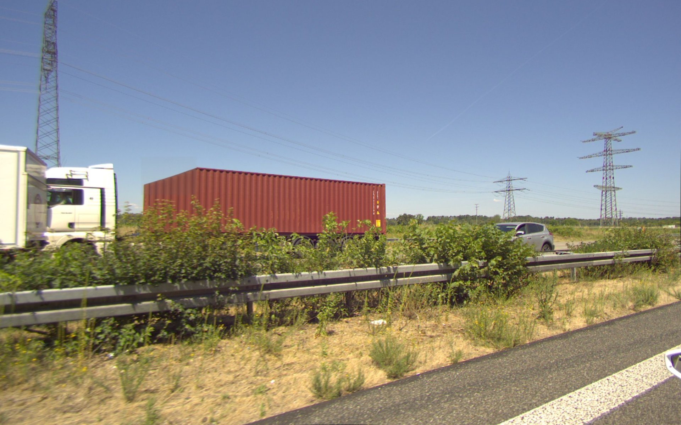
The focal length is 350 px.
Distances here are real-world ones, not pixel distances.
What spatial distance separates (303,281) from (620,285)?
23.1 ft

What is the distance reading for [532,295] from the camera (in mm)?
6472

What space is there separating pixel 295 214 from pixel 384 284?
41.6 ft

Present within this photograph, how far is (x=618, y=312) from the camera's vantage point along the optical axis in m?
5.81

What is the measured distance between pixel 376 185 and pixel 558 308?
14839 mm

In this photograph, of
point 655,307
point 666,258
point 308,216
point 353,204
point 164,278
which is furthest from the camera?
point 353,204

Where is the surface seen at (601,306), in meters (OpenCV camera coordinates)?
(4.41, 1.50, 5.97)

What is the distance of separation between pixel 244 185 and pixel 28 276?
13.2 m

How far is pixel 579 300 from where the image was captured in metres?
5.71

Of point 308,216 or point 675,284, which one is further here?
point 308,216

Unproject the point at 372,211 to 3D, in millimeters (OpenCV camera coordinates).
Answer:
(1702, -193, 19846)

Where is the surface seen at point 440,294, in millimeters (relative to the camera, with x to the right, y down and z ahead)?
(1536, 1195, 5497)

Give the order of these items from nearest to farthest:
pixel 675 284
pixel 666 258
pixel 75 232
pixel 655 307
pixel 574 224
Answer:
pixel 75 232
pixel 655 307
pixel 675 284
pixel 666 258
pixel 574 224

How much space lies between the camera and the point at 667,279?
8.44 m

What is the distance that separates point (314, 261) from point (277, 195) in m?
12.7

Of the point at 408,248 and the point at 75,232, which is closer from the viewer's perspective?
the point at 75,232

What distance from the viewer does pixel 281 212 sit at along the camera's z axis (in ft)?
56.2

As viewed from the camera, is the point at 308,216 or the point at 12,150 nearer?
the point at 12,150

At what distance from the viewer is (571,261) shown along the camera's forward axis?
799 cm

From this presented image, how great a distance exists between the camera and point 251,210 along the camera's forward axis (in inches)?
642

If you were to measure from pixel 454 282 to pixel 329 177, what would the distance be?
1346 cm

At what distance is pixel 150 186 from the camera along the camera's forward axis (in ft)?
46.7

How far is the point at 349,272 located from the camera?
4900mm
